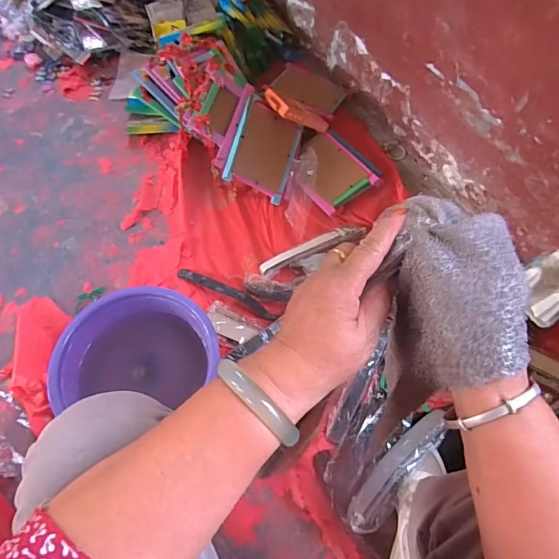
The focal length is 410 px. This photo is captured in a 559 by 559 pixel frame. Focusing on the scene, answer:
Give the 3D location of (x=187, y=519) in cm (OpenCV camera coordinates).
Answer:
(-5.5, 14.5, 25.0)

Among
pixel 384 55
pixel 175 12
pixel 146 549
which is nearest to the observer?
pixel 146 549

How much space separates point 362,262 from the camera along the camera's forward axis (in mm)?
282

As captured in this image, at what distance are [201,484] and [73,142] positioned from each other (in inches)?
45.53

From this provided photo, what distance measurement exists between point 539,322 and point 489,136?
0.405 metres

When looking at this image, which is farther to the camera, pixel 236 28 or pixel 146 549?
pixel 236 28

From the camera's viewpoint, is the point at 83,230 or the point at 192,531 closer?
the point at 192,531

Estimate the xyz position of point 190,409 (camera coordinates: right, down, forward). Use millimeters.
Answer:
(-59, 87, 274)

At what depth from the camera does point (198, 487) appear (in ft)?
0.818

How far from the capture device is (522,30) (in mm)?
713

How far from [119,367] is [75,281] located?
0.265 meters

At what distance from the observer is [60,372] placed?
73.1 cm

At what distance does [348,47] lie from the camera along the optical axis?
3.712 ft

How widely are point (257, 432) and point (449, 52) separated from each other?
0.913m

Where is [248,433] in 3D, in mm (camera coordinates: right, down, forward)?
(-19, 95, 255)

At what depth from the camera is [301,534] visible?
2.308 ft

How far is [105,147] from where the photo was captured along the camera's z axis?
3.748 ft

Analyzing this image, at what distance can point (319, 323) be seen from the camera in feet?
0.885

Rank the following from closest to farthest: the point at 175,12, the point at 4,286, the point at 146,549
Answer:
the point at 146,549 → the point at 4,286 → the point at 175,12

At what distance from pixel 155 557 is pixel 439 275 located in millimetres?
242

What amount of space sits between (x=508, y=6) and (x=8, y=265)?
3.730 ft

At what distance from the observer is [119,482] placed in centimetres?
25.4

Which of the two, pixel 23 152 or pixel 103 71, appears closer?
pixel 23 152
